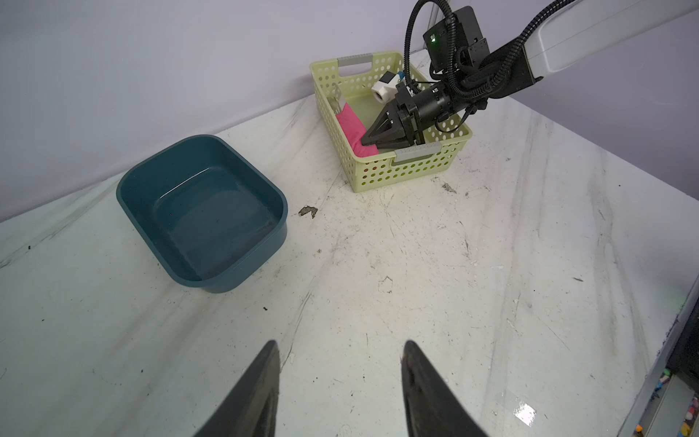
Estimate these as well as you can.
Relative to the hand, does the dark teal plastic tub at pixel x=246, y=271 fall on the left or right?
left
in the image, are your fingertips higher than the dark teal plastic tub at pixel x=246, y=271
no
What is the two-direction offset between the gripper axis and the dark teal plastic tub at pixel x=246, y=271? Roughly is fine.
0.12 metres left / 0.12 metres down
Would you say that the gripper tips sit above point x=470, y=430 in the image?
yes
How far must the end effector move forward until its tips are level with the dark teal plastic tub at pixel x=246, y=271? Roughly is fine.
about 0.20 metres
